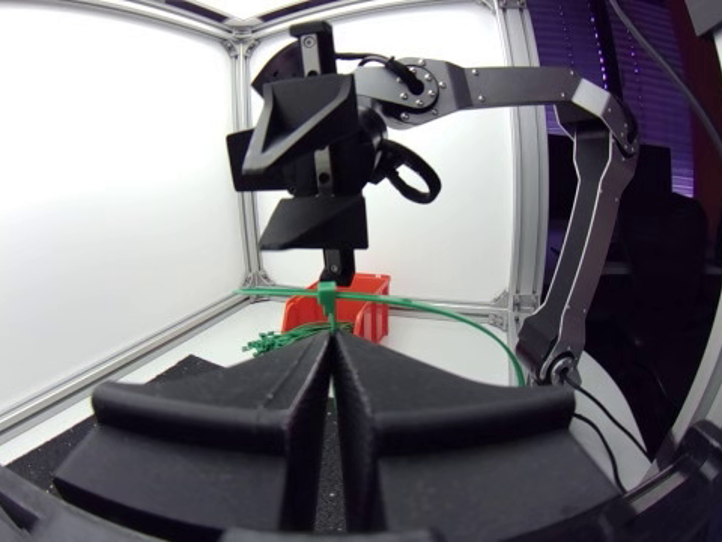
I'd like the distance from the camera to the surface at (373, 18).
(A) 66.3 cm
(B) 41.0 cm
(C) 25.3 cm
(A)

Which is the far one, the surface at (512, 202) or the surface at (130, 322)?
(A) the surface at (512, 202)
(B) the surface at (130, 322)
(A)

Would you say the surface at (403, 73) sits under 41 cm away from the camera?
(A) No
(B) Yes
(B)

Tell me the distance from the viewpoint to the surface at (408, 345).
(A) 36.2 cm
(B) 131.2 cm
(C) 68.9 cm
(C)

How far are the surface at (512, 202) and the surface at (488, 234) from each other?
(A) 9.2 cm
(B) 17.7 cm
(A)

